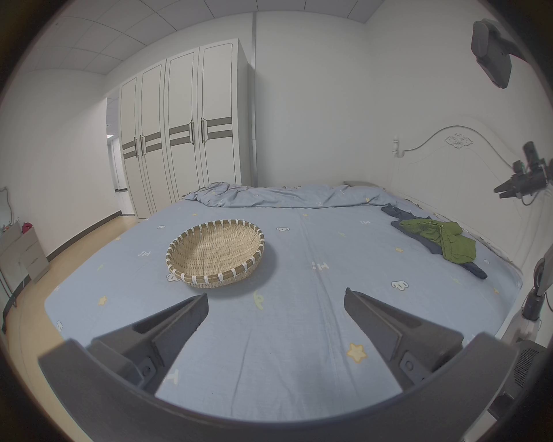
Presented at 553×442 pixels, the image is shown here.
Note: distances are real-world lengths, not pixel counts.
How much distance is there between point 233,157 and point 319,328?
1.402 m

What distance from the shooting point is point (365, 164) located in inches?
69.35

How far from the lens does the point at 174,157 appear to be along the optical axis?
4.165 feet

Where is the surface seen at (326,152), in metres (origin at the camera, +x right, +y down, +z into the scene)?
(0.629, -0.871, 1.727)

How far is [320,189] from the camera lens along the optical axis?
1045 mm

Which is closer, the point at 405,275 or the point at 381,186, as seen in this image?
the point at 405,275

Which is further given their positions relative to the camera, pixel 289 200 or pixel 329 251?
pixel 289 200

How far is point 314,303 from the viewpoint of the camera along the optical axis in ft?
0.957

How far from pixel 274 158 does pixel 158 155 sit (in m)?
1.336

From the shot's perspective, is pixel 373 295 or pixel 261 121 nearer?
pixel 373 295

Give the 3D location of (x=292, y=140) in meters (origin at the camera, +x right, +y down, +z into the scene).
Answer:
(0.194, -0.979, 1.682)

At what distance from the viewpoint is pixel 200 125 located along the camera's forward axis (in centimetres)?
115.3

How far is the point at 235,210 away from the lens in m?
0.836

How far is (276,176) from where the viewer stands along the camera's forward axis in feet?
6.132

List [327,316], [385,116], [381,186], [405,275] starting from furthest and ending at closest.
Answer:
[381,186] → [385,116] → [405,275] → [327,316]

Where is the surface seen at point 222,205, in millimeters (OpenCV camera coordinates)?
(-335, -96, 891)

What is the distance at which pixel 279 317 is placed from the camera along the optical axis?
0.265 metres

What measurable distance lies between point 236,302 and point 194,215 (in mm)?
639

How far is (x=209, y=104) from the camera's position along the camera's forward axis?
42.26 inches

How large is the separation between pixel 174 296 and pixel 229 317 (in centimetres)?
15.6

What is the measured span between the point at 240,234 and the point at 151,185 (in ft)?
5.448

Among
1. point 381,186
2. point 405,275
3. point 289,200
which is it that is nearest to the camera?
point 405,275

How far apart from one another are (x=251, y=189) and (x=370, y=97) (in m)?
1.982
